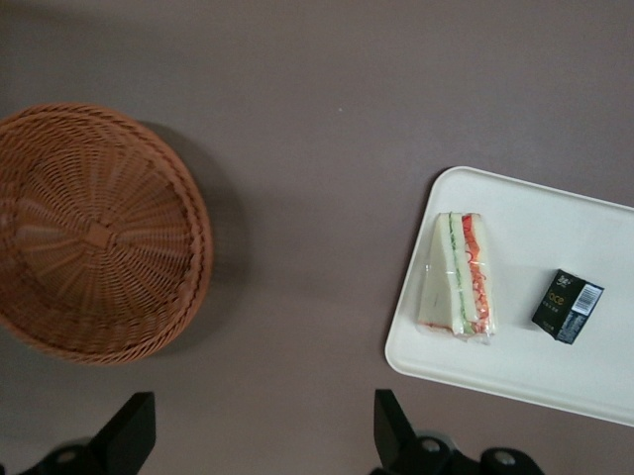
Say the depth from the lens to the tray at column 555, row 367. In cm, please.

Roughly 48.7 cm

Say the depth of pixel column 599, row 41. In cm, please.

Roughly 41.5 cm

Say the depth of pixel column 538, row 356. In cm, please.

Roughly 48.5 cm

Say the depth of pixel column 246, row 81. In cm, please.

Roughly 43.5 cm

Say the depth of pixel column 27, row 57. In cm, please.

Roughly 43.7 cm

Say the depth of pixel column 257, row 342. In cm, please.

Roughly 49.5 cm

